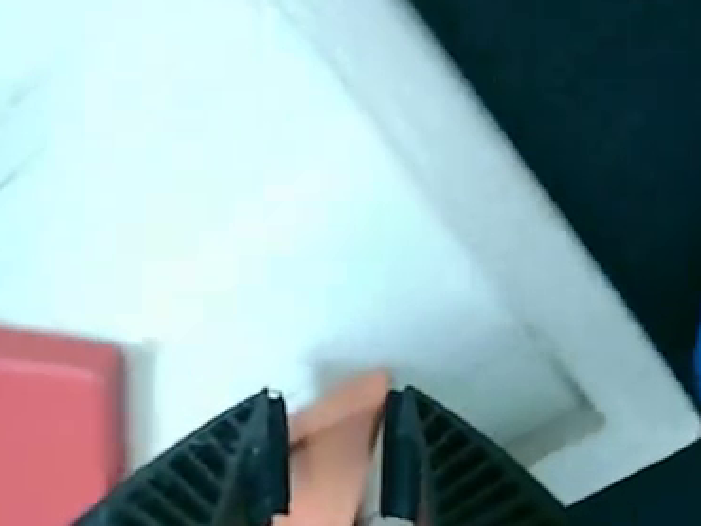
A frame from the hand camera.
In this picture, how far from the camera is the spot at pixel (x=487, y=53)? Answer: Approximately 108mm.
What is the depth value of the spot at pixel (x=584, y=195)? Answer: Approximately 115mm.
How far apart are the spot at pixel (x=686, y=422) and the spot at pixel (x=408, y=209) in real space, point to point? Answer: Approximately 53mm.
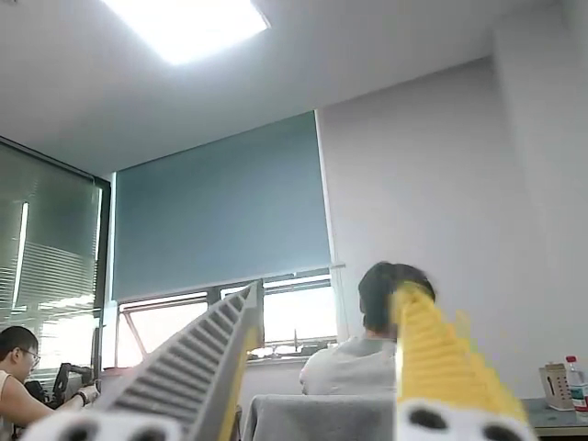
In this picture, how far from the camera is the spot at pixel (x=115, y=364)? Answer: Approximately 3082mm.
What is the depth value of the spot at pixel (x=517, y=108)? Answer: Approximately 2052mm.
How far apart are the spot at pixel (x=472, y=285) and the spot at pixel (x=517, y=108) in real space, point to point? Answer: Approximately 906mm.
